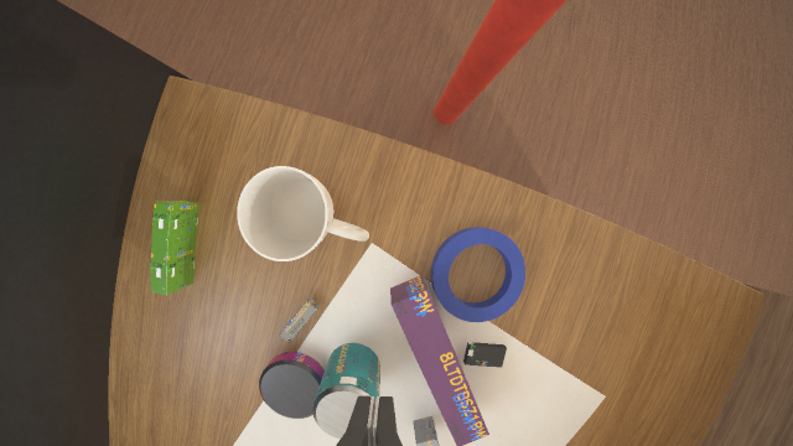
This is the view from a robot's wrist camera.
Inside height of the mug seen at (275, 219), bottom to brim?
8.6 centimetres
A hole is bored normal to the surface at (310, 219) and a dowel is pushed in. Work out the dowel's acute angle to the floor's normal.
0 degrees
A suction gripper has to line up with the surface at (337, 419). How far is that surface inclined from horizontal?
0 degrees
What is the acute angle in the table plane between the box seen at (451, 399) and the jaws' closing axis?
67 degrees
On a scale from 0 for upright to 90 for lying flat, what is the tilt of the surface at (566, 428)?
90 degrees
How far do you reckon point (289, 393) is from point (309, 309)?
11.1 centimetres
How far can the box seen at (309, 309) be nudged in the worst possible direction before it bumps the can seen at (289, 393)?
1.6 centimetres
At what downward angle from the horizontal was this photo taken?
86 degrees
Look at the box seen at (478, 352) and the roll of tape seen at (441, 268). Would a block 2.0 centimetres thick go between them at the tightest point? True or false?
True
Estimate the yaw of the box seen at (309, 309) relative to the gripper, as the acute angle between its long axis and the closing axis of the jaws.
50 degrees
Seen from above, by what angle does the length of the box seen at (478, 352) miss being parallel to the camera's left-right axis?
8 degrees
